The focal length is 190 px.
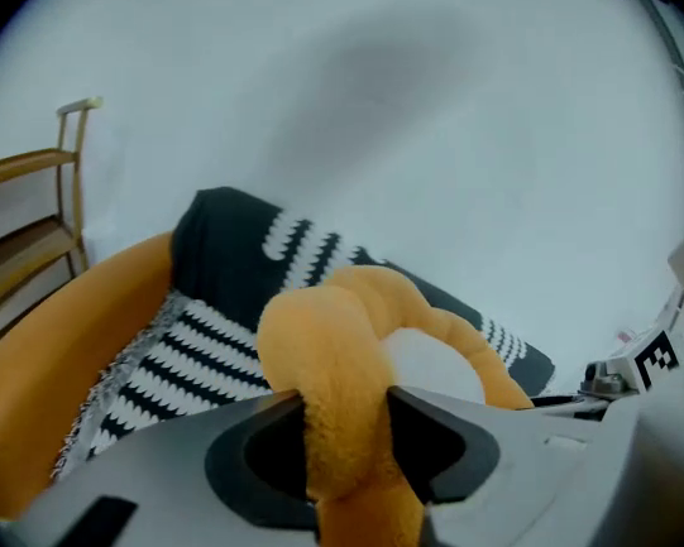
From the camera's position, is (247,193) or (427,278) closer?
(247,193)

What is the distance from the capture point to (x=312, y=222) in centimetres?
39.8

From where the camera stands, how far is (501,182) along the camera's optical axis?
0.343m

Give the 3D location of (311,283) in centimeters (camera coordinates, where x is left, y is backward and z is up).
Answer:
(6.3, -39.7, -2.1)

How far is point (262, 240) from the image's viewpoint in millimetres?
378

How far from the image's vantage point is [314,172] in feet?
1.236

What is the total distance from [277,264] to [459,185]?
1.395ft

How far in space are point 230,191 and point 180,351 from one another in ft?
1.140

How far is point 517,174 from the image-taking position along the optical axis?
328mm

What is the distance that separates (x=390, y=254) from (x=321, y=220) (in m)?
0.171

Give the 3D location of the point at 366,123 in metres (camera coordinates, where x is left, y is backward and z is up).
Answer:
(-0.043, -0.329, 0.298)

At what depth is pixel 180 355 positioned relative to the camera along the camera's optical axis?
0.989 ft

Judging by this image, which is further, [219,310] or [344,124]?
[219,310]

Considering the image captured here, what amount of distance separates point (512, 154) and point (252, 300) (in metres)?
0.679

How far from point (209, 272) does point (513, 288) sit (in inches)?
31.83

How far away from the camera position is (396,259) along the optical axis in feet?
1.432

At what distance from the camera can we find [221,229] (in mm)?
366

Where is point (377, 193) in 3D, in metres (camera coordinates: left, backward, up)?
(-0.072, -0.387, 0.168)

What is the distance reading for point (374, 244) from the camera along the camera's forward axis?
0.425 metres

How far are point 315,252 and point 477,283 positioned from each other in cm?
43.3

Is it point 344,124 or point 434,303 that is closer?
point 344,124
